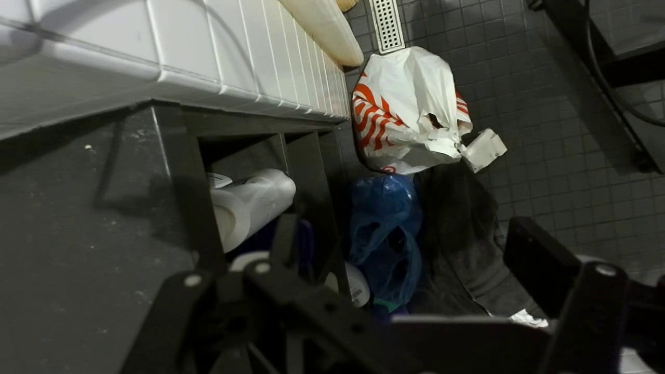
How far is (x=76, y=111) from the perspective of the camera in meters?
0.25

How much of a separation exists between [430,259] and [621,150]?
621 mm

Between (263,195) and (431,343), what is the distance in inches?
14.35

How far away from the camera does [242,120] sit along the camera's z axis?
16.20 inches

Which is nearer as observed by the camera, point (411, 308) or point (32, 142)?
point (32, 142)

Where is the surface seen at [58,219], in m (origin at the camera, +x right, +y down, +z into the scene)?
(-0.201, 0.024, 0.279)

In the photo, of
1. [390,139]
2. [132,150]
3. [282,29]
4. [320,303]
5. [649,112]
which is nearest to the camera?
[320,303]

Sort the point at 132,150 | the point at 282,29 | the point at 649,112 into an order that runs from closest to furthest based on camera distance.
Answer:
the point at 132,150 → the point at 282,29 → the point at 649,112

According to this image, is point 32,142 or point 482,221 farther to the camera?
point 482,221

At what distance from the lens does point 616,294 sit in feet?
0.33

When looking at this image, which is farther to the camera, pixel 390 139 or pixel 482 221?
pixel 482 221

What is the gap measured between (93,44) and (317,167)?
0.61 meters

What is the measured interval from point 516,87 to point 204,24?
1.03 m

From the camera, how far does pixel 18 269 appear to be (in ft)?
0.95

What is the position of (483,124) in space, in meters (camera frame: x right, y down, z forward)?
(0.442, -0.185, 1.118)

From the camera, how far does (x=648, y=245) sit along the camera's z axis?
1.14m

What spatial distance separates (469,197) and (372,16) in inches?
23.29

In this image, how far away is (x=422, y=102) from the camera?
3.037 feet

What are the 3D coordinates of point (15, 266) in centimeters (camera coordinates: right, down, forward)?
(-24.2, 6.0, 29.1)

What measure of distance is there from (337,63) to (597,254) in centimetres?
97.1

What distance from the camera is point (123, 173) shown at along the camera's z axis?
265 mm

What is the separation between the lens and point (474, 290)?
1122mm

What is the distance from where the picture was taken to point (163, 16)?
22.8 centimetres
